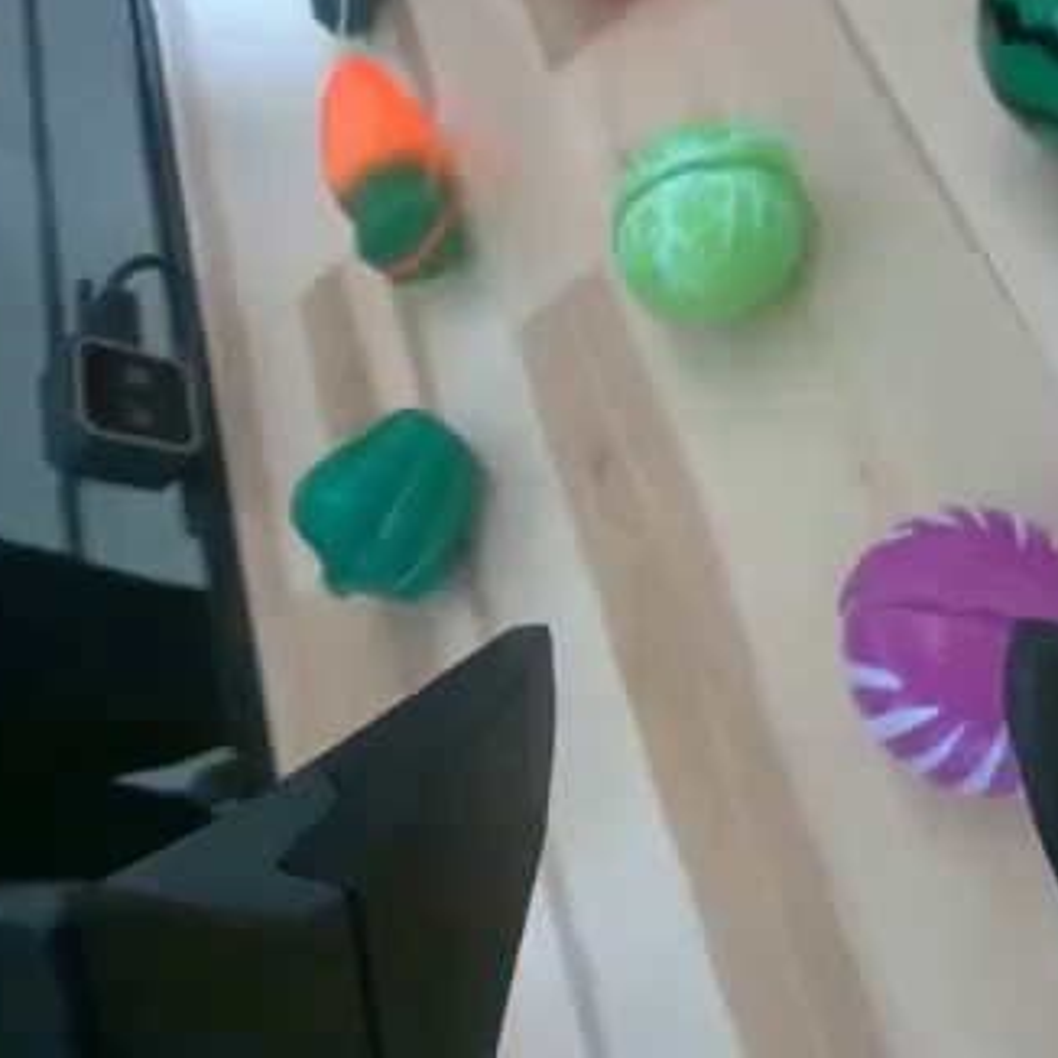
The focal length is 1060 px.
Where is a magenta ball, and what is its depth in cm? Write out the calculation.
Location: (971, 569)
Opposite edges: (891, 751), (1035, 523)
Apparent size = √((1035 − 891)² + (751 − 523)²) = 270 px
Physical size ≈ 5.0 cm
Depth = focal length × physical size / apparent size = 1060 × 5.0 / 270 = 19.6 cm
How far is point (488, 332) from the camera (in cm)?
33.2
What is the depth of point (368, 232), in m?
0.324
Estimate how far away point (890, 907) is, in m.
0.229
